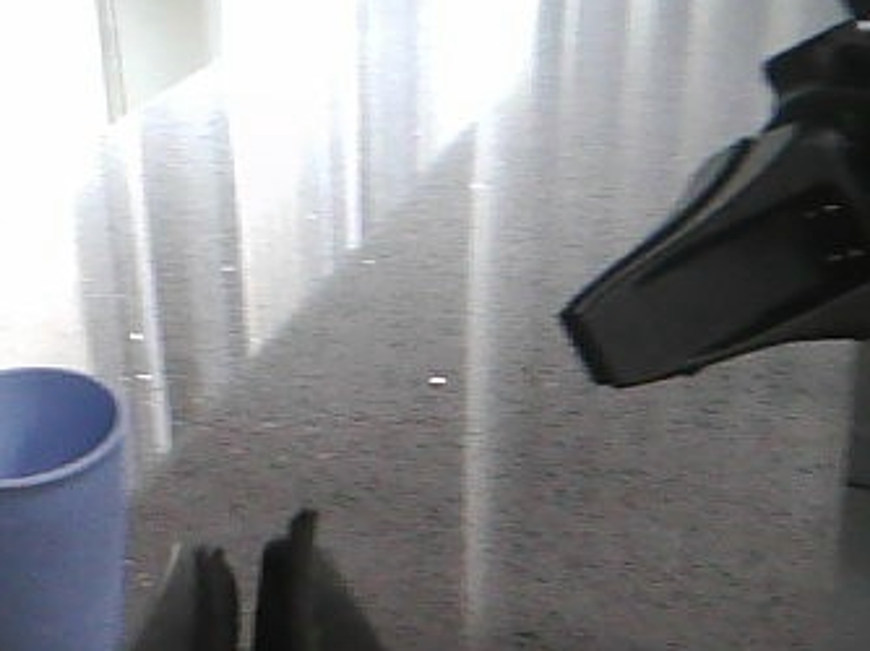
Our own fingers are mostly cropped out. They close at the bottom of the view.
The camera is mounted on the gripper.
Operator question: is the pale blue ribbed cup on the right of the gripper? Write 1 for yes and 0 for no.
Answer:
0
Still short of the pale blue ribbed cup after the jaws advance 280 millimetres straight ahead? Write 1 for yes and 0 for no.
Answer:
1
